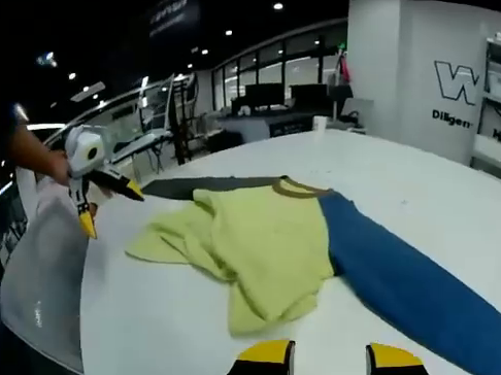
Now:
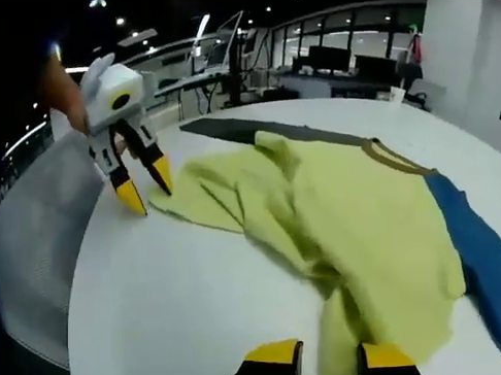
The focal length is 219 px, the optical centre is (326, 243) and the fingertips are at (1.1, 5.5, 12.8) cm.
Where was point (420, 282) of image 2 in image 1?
[295, 273]
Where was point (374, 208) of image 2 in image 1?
[271, 231]
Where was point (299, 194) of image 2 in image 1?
[214, 233]
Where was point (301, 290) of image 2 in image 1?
[221, 289]
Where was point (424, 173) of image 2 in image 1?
[319, 195]
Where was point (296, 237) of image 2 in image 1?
[216, 260]
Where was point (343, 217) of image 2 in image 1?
[248, 242]
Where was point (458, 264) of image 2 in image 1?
[327, 256]
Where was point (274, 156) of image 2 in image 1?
[206, 207]
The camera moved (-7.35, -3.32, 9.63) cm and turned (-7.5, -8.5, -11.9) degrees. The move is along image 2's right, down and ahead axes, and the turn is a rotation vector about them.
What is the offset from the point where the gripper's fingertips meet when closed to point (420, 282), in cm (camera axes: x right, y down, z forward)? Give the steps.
Same point in image 1: (295, 273)
Lens distortion: too large to triangulate
Depth by eye ≈ 15.3 cm
Right of the camera ≈ 7.1 cm
Down from the camera ≈ 3.0 cm
Offset = (right, down, depth) - fingertips = (7.1, 3.0, 15.3) - (1.1, 5.5, 12.8) = (6.0, -2.5, 2.5) cm
Between the fingers? no
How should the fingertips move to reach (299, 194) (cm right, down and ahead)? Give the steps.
Same point in image 1: (214, 233)
Lens distortion: too large to triangulate
Depth by eye ≈ 17.5 cm
Right of the camera ≈ -2.2 cm
Down from the camera ≈ -4.1 cm
Offset = (right, down, depth) - fingertips = (-2.2, -4.1, 17.5) - (1.1, 5.5, 12.8) = (-3.3, -9.6, 4.7) cm
Between the fingers? no
